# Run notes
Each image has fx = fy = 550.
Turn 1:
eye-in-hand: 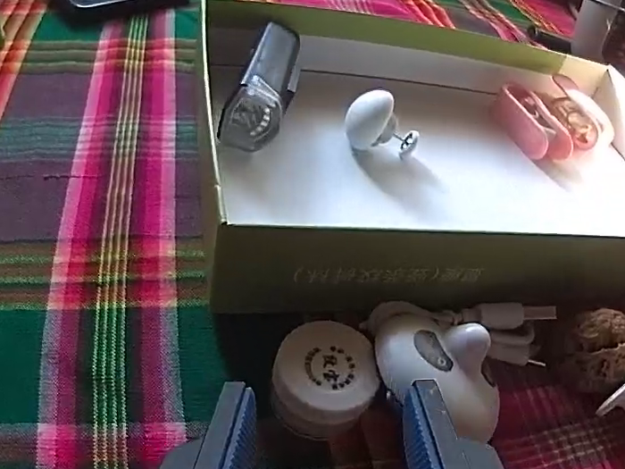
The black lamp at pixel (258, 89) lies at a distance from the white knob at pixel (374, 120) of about 4.8 centimetres.
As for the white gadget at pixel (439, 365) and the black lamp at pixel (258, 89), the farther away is the black lamp.
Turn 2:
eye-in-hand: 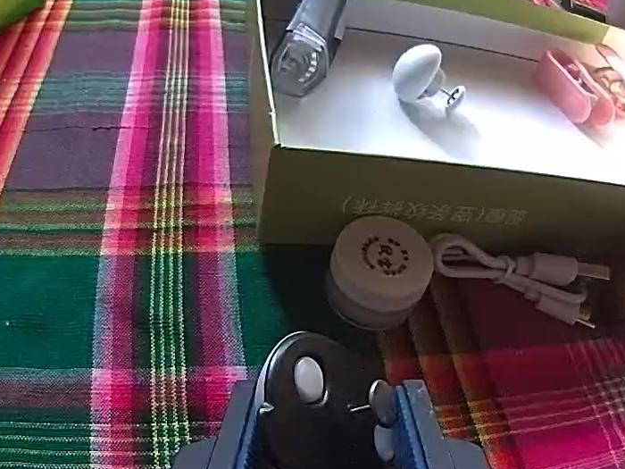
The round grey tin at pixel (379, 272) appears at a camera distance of 14.1 centimetres.
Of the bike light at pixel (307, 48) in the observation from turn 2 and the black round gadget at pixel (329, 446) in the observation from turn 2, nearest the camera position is the black round gadget.
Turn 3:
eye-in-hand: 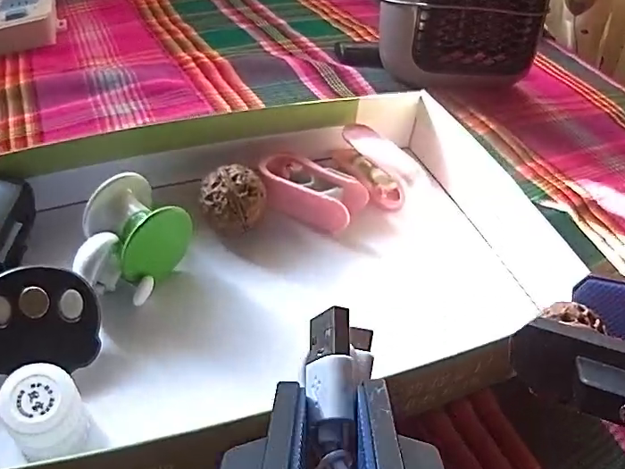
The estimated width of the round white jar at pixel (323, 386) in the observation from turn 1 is 2.7 centimetres.
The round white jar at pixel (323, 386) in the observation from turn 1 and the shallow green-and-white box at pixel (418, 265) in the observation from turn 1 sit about 4.6 centimetres from each other.
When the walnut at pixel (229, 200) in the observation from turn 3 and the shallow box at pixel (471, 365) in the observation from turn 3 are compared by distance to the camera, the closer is the shallow box.
